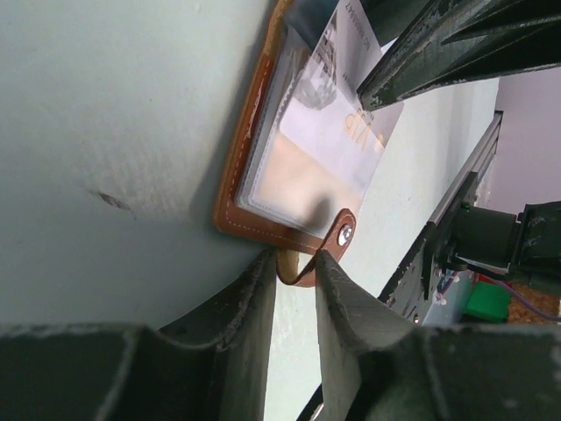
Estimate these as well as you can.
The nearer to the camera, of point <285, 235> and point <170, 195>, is point <170, 195>.
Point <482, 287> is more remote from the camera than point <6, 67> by 29 in.
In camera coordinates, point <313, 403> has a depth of 9 in.
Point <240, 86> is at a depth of 5 in.
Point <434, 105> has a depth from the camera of 12 in.
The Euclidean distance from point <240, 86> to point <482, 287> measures 34 in.
